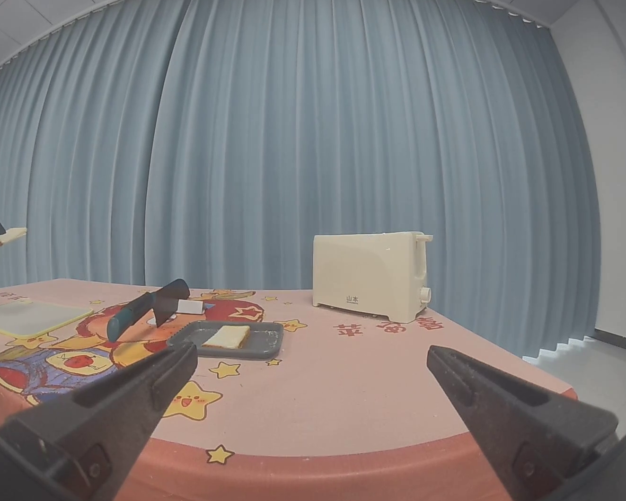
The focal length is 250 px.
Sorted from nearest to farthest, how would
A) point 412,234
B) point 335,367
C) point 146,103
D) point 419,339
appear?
point 335,367 < point 419,339 < point 412,234 < point 146,103

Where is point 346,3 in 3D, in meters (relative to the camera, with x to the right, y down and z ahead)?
(0.229, -1.644, 1.157)

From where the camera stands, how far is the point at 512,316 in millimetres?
1268

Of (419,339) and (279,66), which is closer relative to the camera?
(419,339)

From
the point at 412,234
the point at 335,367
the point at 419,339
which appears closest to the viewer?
the point at 335,367

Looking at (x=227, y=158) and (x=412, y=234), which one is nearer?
(x=412, y=234)

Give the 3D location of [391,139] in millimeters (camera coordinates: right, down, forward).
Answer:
(427, -592, 1211)

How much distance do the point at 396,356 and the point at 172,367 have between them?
28.5 cm

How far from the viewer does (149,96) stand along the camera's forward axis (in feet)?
3.69

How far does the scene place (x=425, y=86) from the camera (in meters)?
1.20

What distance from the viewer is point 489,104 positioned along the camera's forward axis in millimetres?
1206

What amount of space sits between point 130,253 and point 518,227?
226.5cm

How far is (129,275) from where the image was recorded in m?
1.18

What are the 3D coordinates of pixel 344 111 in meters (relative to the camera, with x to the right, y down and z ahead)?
(0.173, -0.744, 1.196)

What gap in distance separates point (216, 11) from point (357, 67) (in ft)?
3.45

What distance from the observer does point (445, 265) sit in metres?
1.26

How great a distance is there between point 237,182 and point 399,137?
2.938ft

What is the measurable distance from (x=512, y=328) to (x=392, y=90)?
5.370ft

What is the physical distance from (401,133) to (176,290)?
128.6cm

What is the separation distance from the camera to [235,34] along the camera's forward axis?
3.726ft

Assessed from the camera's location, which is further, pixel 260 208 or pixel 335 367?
pixel 260 208

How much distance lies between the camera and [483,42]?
1.18 metres

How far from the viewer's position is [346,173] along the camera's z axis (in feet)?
3.96
